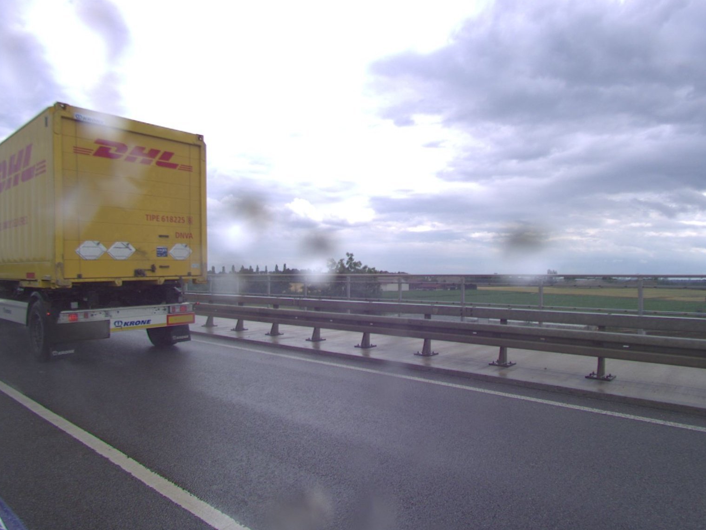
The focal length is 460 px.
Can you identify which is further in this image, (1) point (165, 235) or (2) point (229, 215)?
(2) point (229, 215)

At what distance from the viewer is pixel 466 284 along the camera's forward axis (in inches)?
430

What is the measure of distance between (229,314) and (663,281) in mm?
7525

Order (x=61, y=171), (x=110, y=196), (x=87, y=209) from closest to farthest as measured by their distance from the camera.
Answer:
(x=110, y=196) < (x=87, y=209) < (x=61, y=171)

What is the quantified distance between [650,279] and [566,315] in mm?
3321

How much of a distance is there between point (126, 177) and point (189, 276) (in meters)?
1.47

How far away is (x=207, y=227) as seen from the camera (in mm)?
6657

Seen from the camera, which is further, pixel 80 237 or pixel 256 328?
pixel 256 328

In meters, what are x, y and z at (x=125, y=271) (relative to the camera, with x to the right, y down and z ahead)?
(-2.87, 0.08, 5.86)

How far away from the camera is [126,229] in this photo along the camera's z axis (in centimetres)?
576

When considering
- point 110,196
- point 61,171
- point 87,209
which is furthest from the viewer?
point 61,171

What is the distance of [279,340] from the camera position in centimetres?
962

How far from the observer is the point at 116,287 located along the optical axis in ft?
19.1

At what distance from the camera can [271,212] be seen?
7566mm

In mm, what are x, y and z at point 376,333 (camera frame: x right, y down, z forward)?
(415, 1148, 8044)

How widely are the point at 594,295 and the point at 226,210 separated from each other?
7.00 meters

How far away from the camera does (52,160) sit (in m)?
6.97

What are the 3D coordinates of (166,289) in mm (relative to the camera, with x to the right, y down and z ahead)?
(-2650, 341, 6619)

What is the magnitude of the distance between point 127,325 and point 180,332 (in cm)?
72

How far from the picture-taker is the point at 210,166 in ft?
22.1

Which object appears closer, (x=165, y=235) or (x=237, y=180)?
(x=165, y=235)

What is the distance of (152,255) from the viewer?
19.9 ft

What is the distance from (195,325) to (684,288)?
26.7ft
